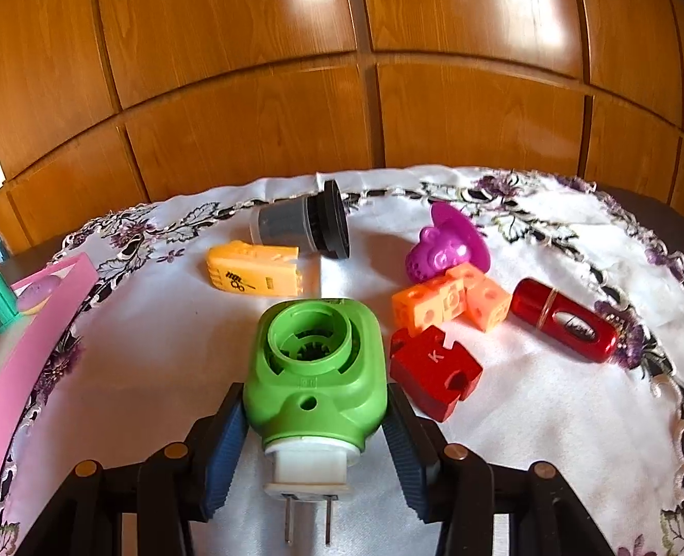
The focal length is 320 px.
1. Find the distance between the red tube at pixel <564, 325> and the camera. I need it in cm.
I'd estimate 14 cm.
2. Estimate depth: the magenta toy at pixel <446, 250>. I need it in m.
0.19 m, roughly.
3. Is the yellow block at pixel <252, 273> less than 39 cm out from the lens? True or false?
true
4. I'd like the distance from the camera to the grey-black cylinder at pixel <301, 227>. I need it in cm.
21 cm, roughly.
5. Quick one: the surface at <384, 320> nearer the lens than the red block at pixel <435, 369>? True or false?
false
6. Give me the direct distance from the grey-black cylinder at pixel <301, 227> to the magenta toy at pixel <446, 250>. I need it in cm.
Close to 9 cm.
